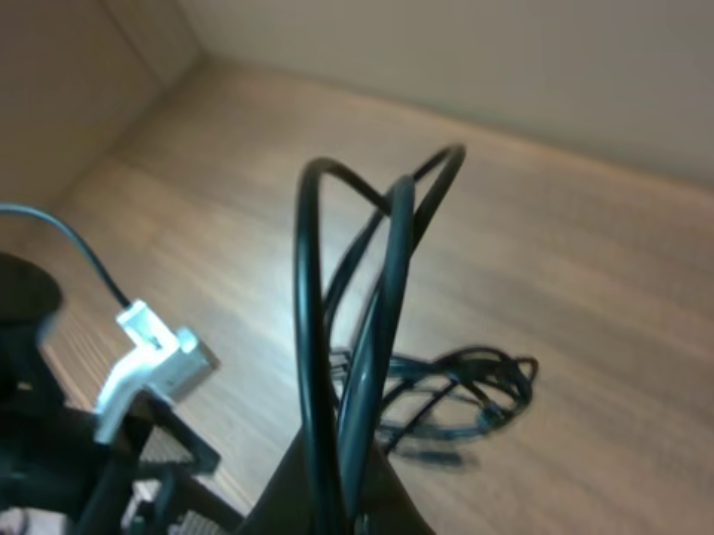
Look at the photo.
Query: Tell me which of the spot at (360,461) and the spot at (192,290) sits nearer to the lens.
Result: the spot at (360,461)
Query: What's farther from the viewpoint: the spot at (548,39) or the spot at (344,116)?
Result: the spot at (344,116)
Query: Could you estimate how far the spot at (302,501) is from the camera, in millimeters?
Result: 62 millimetres
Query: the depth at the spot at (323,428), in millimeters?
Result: 74 millimetres
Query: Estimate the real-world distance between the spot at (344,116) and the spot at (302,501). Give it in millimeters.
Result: 708 millimetres
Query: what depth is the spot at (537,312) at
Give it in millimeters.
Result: 496 millimetres
